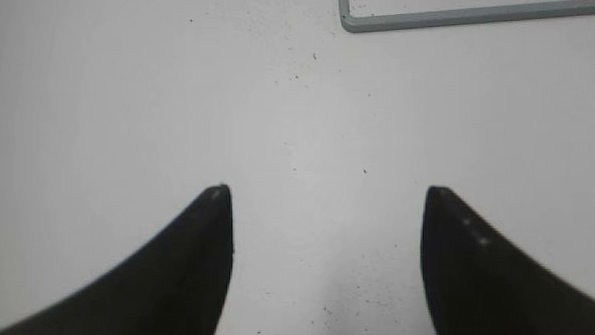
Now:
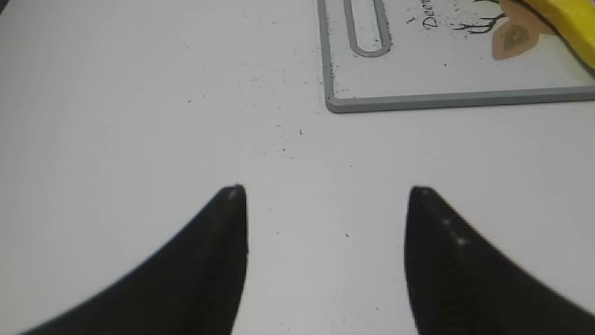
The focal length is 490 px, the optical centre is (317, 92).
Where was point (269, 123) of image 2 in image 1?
[280, 47]
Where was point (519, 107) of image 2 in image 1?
[558, 21]
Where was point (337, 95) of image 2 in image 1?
[353, 13]
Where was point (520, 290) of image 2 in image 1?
on the gripper
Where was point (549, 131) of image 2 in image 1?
[588, 51]
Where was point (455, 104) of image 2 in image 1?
[485, 20]
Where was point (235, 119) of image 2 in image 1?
[242, 42]
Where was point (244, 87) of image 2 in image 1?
[250, 2]
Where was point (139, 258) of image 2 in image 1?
[157, 196]
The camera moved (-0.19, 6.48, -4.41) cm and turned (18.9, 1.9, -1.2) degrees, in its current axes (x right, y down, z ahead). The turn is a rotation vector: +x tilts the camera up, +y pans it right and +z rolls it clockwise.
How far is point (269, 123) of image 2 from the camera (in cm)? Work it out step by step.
Match in image 1: (280, 47)
Lens distortion: small
Without the rotation = (280, 47) rotated by (-18.9, -1.9, 1.2) degrees = (262, 210)
Disparity in y = 210 − 123 = 87 px
Pixels from centre = 210 − 92 = 118 px
Depth = (focal length × move down − pixels from centre × move ahead) / disparity = (490 × 6.48 − 118 × (-4.41)) / 87 = (3175.2 − (-520.38)) / 87 = 3695.58 / 87 = 42.5 cm
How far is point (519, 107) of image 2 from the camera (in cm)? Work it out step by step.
Match in image 1: (558, 21)
Lens distortion: small
Without the rotation = (558, 21) rotated by (-18.9, -1.9, 1.2) degrees = (540, 189)
Disparity in y = 189 − 107 = 82 px
Pixels from centre = 189 − 92 = 97 px
Depth = (focal length × move down − pixels from centre × move ahead) / disparity = (490 × 6.48 − 97 × (-4.41)) / 82 = (3175.2 − (-427.77)) / 82 = 3602.97 / 82 = 43.9 cm
